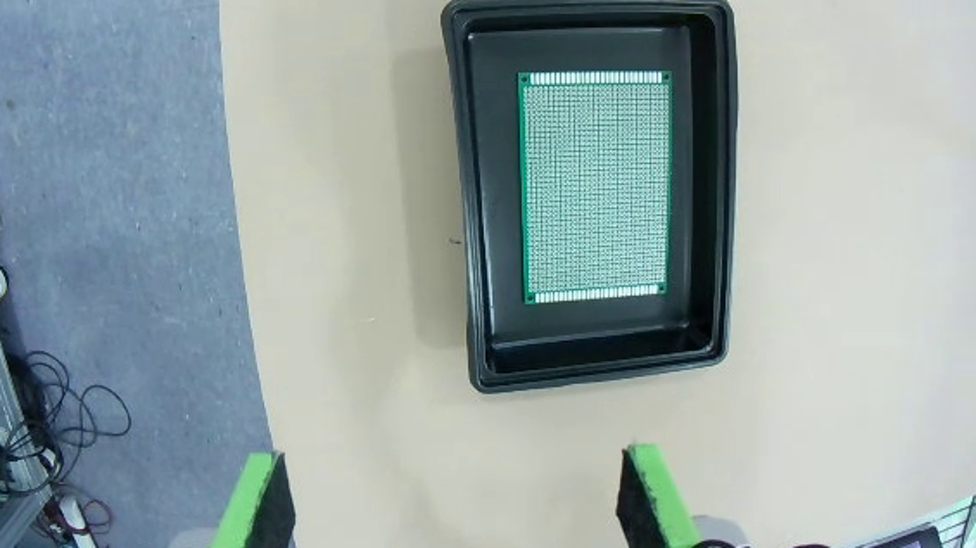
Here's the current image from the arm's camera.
approx. length of the green BCB: 11.9 centimeters
the green BCB observed depth: 31.2 centimeters
